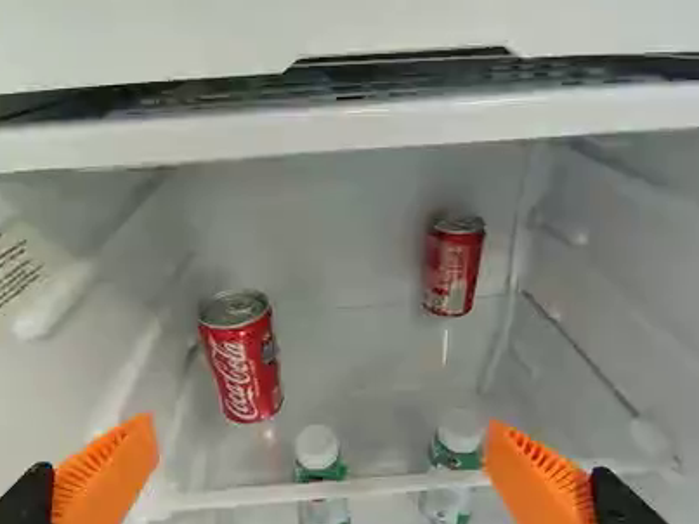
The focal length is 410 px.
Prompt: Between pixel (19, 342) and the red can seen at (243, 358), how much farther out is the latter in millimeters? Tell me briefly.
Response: Close to 118 millimeters.

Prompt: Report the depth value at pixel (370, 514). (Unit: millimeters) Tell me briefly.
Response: Close to 427 millimeters.

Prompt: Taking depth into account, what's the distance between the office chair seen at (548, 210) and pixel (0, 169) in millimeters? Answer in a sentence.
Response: I'd need a view that shows the office chair, and this one doesn't.

